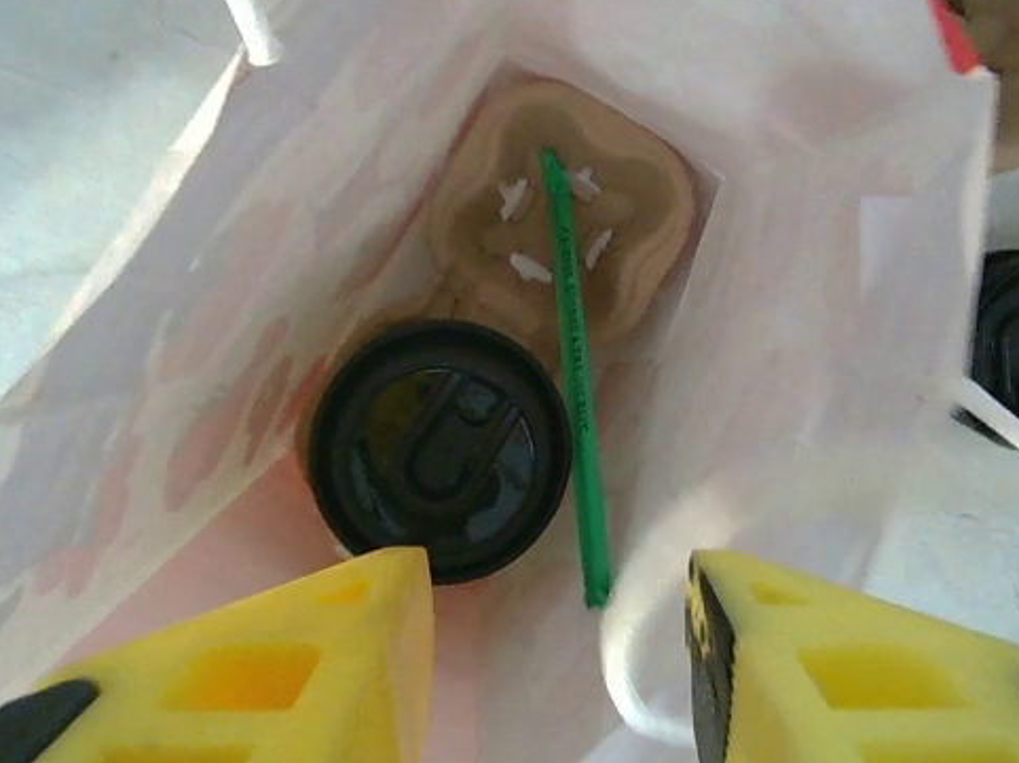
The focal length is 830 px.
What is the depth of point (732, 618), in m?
0.074
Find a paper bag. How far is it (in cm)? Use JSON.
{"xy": [787, 85], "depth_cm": 23.0}
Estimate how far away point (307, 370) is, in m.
0.362
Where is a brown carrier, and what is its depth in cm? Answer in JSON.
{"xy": [620, 180], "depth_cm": 38.4}
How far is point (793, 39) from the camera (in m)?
0.207
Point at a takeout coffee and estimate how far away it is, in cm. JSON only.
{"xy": [440, 449], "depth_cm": 27.1}
